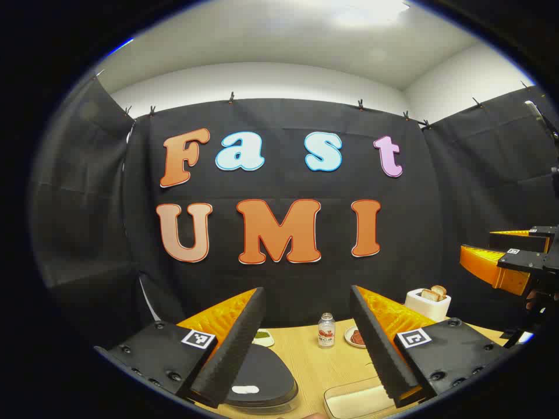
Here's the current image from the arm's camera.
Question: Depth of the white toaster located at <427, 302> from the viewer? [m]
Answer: 0.463

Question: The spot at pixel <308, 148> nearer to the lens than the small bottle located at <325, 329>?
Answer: No.

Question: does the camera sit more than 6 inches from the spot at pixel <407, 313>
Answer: No.

